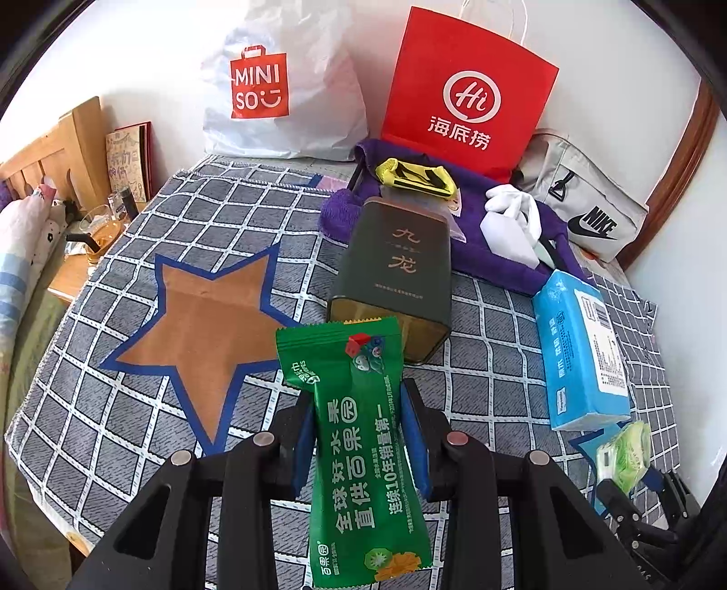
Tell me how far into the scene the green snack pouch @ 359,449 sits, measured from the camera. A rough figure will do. 0.09 m.
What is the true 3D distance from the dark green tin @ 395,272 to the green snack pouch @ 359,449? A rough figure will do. 0.12 m.
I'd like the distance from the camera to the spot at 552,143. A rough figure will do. 0.31 m.
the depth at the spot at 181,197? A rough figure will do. 0.27 m.
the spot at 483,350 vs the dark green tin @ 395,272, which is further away The spot at 483,350.
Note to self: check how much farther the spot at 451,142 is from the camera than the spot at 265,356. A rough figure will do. 0.15 m.
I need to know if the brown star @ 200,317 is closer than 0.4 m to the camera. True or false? True.
